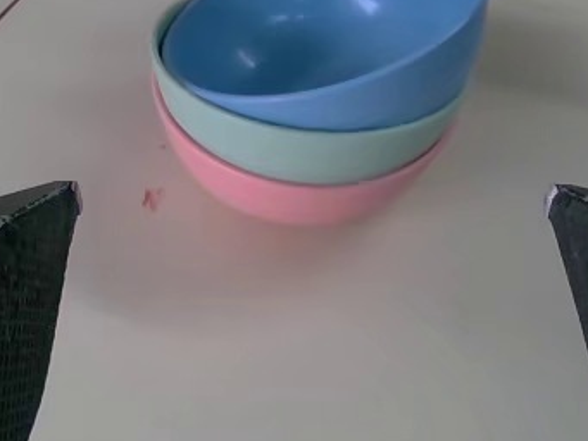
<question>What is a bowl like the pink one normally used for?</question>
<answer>It is normally used for holding or serving food such as soup, cereal or snacks.</answer>
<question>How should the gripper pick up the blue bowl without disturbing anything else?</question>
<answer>Pinch it by its exposed rim and lift it slowly straight up so whatever it rests on stays put.</answer>
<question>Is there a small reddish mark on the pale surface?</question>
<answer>Yes, there is a small reddish mark on the surface.</answer>
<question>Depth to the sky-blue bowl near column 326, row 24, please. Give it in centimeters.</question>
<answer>32.0</answer>
